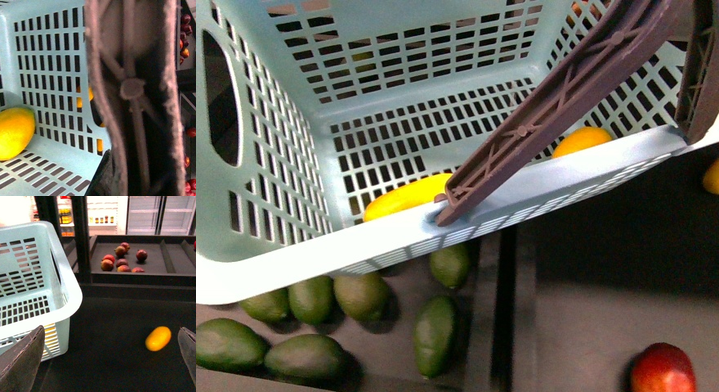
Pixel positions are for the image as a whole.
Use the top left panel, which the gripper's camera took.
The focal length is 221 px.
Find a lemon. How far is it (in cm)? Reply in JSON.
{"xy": [8, 133], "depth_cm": 29.4}
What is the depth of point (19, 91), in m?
0.333
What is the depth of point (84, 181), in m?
0.272
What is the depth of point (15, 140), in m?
0.301
